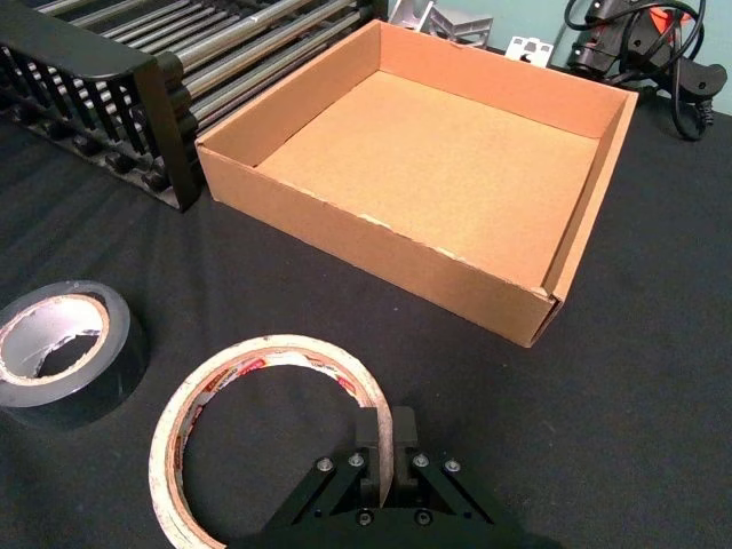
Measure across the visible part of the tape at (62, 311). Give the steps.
Physical span ~ 6.3 cm
Edges: (73, 281), (73, 427)
Span in pixels = 427 - 281 = 146 px
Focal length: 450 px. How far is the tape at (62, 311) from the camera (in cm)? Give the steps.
Depth = focal length * physical span / span in pixels = 450 * 6.3 / 146 = 19.4 cm
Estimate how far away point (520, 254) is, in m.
0.251
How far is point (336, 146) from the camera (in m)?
0.307
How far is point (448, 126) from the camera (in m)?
0.328
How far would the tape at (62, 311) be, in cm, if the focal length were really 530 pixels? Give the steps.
Depth = focal length * physical span / span in pixels = 530 * 6.3 / 146 = 22.9 cm
